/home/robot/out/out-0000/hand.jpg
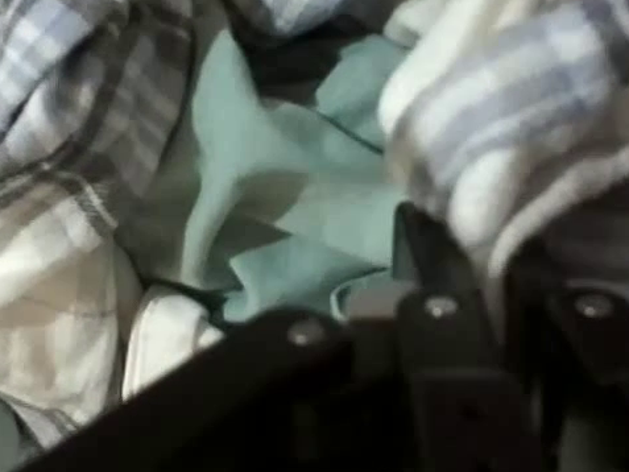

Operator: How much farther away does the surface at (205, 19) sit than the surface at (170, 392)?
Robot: Relative to the camera, the surface at (205, 19) is deeper than the surface at (170, 392) by 13.4 cm.
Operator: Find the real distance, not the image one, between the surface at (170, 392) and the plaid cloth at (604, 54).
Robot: Taking depth into account, the surface at (170, 392) and the plaid cloth at (604, 54) are 8.8 cm apart.
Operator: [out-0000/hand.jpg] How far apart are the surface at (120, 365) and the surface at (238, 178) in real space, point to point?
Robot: The segment joining the surface at (120, 365) and the surface at (238, 178) has a length of 7.7 cm.
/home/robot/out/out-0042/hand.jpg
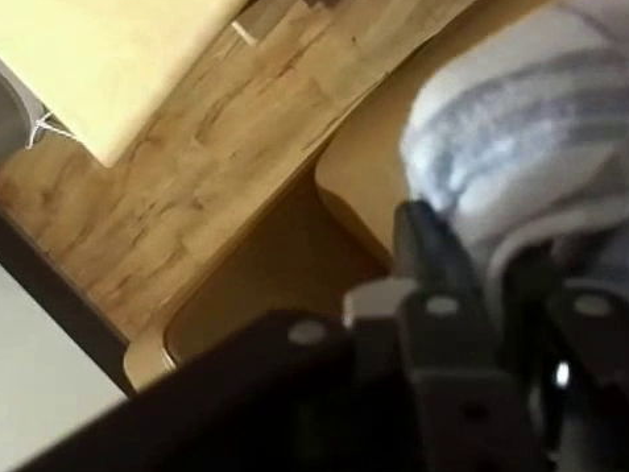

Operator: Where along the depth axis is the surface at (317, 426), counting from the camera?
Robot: In this image, the depth of the surface at (317, 426) is roughly 12.1 cm.
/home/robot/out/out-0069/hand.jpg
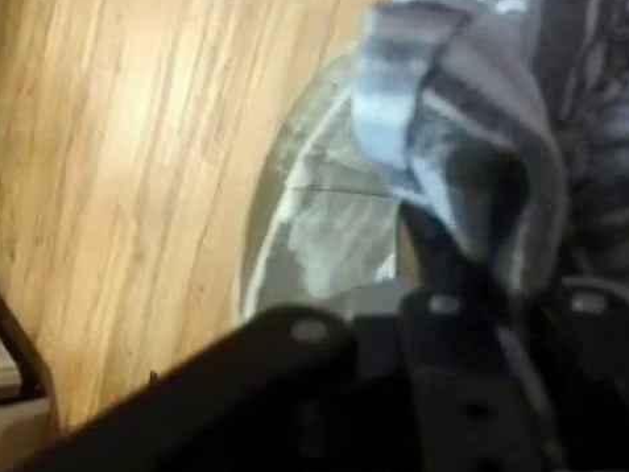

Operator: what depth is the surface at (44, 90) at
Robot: Seen from the camera, the surface at (44, 90) lies at a depth of 216.8 cm.
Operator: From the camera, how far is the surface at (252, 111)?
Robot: In camera coordinates, the surface at (252, 111) has a depth of 162.9 cm.
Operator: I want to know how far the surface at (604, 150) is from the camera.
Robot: Looking through the camera, the surface at (604, 150) is about 16.4 cm away.
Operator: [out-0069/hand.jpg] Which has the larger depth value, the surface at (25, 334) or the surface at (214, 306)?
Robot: Ranking the surface at (25, 334) and the surface at (214, 306) by depth, the farther comes out as the surface at (25, 334).
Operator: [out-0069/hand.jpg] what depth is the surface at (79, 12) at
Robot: The camera depth at the surface at (79, 12) is 203.0 cm.
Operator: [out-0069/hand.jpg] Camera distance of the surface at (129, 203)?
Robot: From the lens, the surface at (129, 203) is about 192.7 cm away.
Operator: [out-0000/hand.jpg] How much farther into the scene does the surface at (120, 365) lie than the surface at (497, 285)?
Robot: Compared with the surface at (497, 285), the surface at (120, 365) is farther from the lens by 12.6 cm.
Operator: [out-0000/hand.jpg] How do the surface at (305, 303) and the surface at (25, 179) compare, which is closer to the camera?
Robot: In the comparison between the surface at (305, 303) and the surface at (25, 179), the closer to the camera is the surface at (25, 179).
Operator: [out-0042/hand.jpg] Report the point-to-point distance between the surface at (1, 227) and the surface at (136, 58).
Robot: The distance separating the surface at (1, 227) and the surface at (136, 58) is roughly 150.9 cm.
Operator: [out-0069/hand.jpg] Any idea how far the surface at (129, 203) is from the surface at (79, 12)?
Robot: In the real scene, the surface at (129, 203) and the surface at (79, 12) are separated by 44.5 cm, point to point.
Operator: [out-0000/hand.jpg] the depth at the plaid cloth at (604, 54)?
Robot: Measured from the camera, the plaid cloth at (604, 54) is 15.1 cm away.
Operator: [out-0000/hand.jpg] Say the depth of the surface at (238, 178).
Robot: The estimated depth of the surface at (238, 178) from the camera is 23.4 cm.
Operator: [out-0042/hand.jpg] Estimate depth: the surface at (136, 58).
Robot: Relative to the camera, the surface at (136, 58) sits at a depth of 100.8 cm.
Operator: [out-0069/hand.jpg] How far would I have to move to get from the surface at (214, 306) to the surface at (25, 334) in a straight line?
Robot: The straight-line distance between the surface at (214, 306) and the surface at (25, 334) is 75.9 cm.
